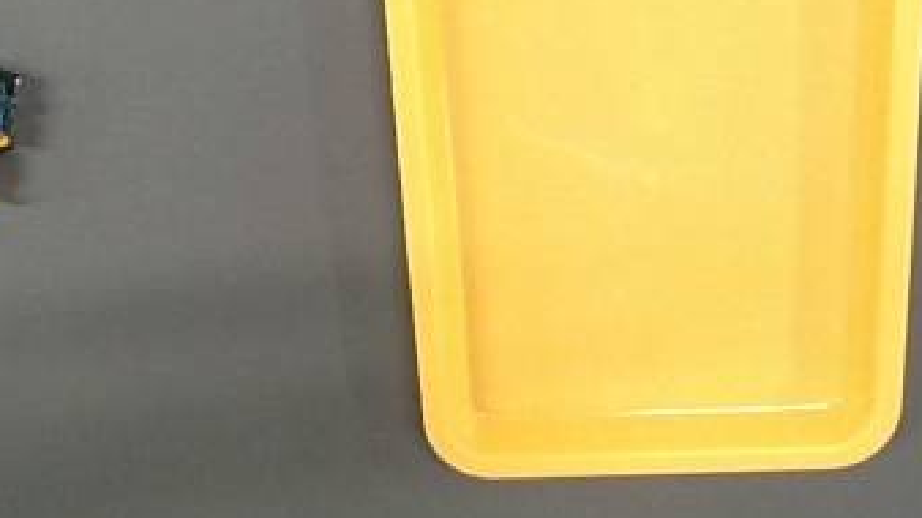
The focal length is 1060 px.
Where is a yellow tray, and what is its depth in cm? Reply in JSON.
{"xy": [656, 154], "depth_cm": 57.2}
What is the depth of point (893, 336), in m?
0.575
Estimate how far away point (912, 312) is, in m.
0.588
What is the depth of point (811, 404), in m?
0.610
